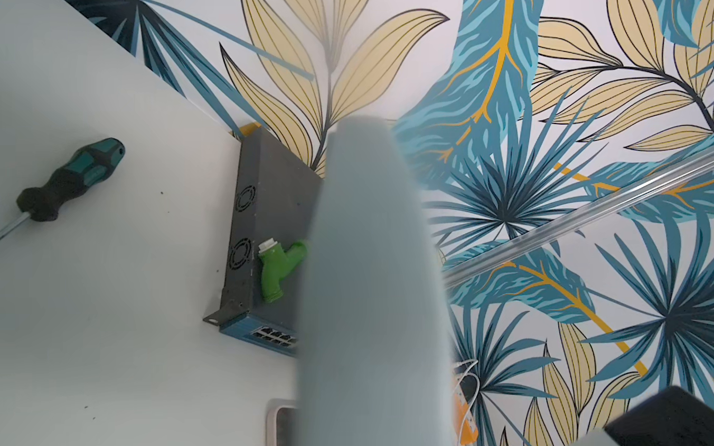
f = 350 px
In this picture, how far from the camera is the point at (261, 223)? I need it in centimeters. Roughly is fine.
43
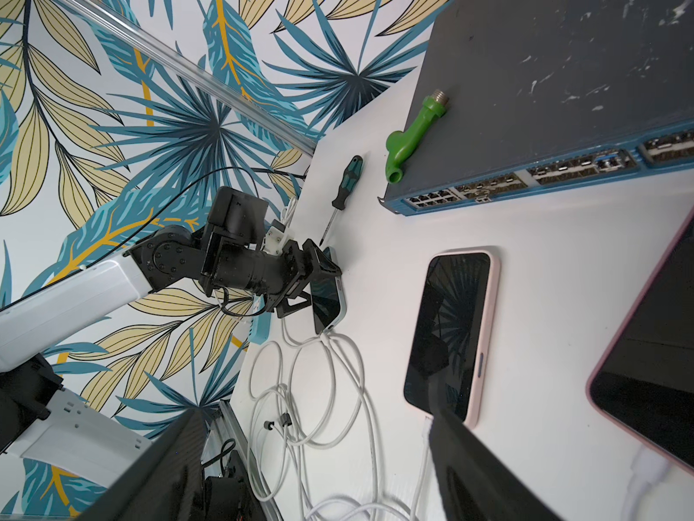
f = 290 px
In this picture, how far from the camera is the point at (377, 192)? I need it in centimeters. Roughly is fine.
50
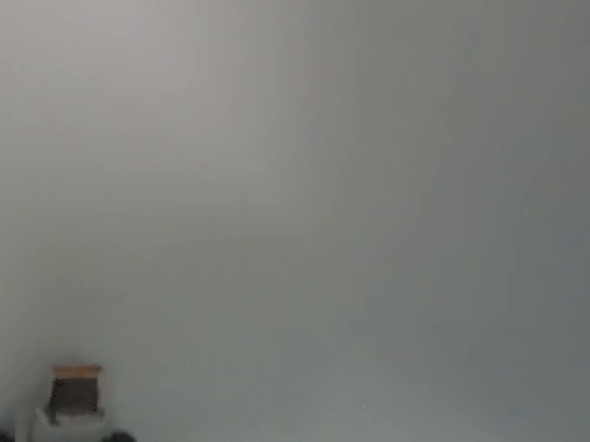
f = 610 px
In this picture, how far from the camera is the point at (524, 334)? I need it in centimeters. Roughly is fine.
13
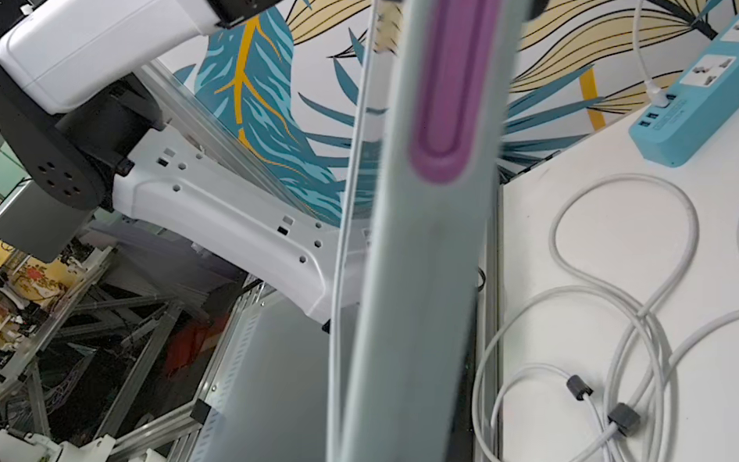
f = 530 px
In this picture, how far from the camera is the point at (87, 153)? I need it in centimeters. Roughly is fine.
39
